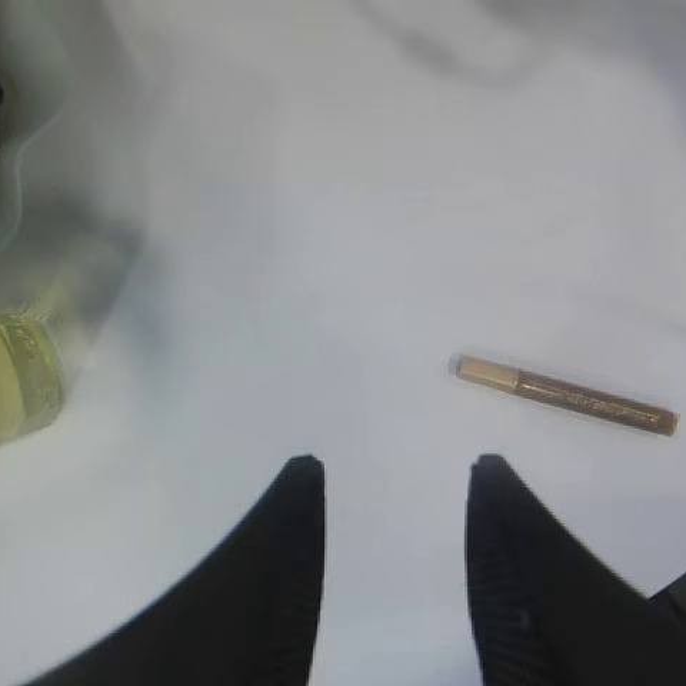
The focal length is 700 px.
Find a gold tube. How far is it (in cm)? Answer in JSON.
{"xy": [543, 389], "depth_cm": 38.4}
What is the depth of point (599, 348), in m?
0.399
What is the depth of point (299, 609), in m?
0.094
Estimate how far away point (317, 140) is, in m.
0.379
